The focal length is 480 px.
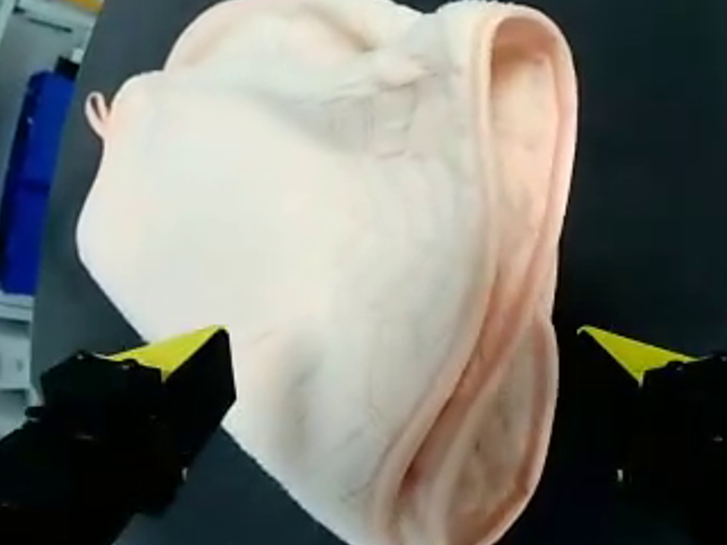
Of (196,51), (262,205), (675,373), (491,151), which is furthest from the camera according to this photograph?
(196,51)

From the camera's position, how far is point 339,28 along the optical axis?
0.704 ft

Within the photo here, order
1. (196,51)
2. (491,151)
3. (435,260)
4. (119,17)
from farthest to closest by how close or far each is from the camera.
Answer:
(119,17), (196,51), (435,260), (491,151)

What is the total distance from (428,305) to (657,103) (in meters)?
0.100

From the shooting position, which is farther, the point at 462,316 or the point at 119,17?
the point at 119,17

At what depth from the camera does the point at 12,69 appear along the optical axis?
147.6 cm

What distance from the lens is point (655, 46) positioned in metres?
0.128

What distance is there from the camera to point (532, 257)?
127mm

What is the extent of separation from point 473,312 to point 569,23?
0.116 meters

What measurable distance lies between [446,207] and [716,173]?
87mm

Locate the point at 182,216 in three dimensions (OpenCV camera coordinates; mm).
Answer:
(-106, -29, 266)

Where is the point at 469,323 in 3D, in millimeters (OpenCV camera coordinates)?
(27, 14, 124)

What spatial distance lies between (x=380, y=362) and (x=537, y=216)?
0.210 ft

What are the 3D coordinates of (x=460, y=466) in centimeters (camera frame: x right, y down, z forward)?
(2.6, 5.8, 13.0)

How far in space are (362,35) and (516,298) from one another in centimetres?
14.8

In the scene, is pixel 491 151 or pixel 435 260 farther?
pixel 435 260

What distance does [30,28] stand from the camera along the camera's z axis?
1.452m

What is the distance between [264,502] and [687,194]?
0.257 metres

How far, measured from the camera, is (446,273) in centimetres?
13.2

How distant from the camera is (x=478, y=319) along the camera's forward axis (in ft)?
0.407

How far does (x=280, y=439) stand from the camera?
0.176 m

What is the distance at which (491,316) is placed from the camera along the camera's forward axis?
0.417ft
